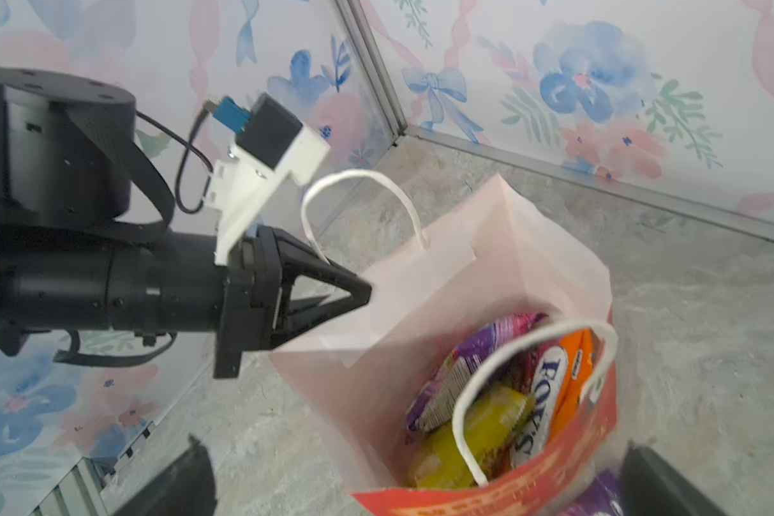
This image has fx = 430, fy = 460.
If the yellow packet located at column 500, row 410 were slid right in the camera's view with the gripper held still, would the two get closer?
(1) yes
(2) no
2
Were the yellow packet located at column 500, row 410 dragged directly away from the gripper, would it drift left or right in this view?
(1) right
(2) left
1
